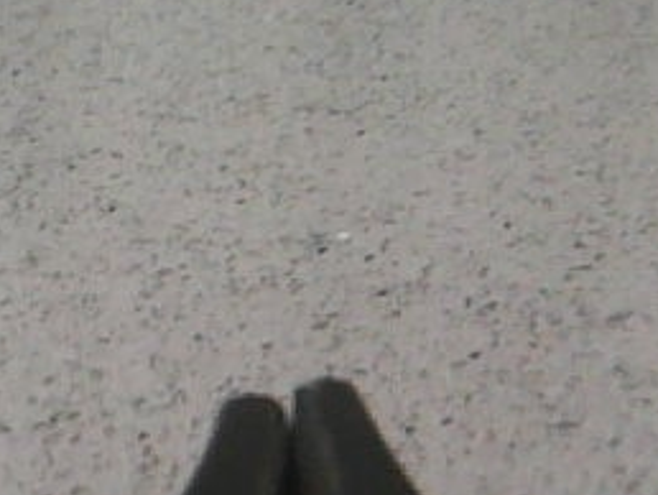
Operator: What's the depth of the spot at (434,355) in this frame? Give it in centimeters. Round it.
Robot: Its depth is about 24 centimeters.
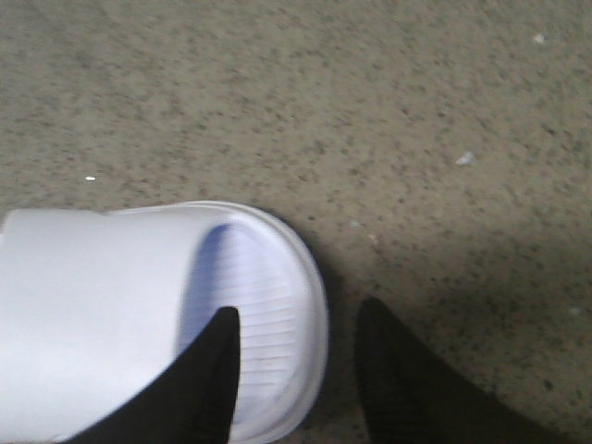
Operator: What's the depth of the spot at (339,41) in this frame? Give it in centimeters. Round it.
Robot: Its depth is about 24 centimeters.
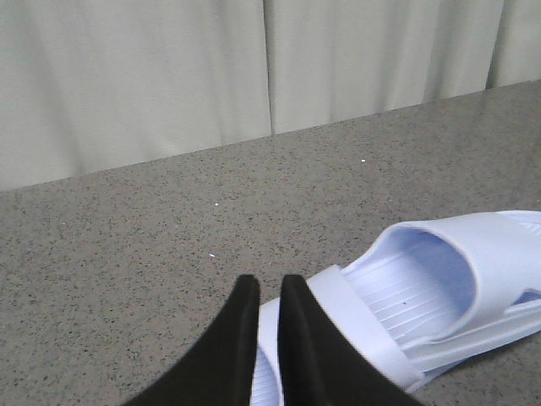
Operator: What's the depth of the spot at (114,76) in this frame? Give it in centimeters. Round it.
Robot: Its depth is about 47 centimeters.
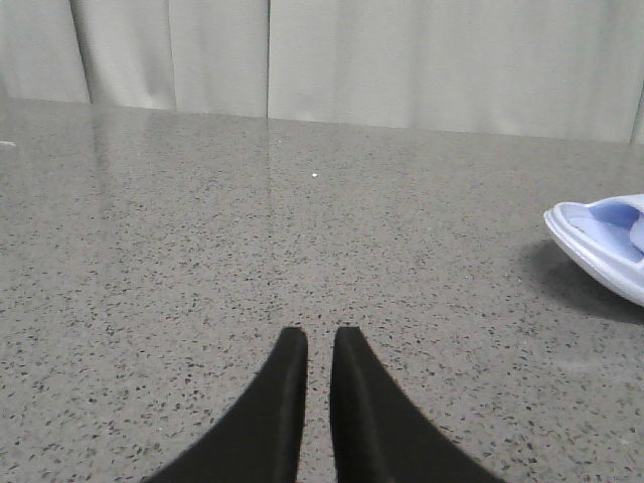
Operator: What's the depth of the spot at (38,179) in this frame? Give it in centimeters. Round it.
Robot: Its depth is about 41 centimeters.
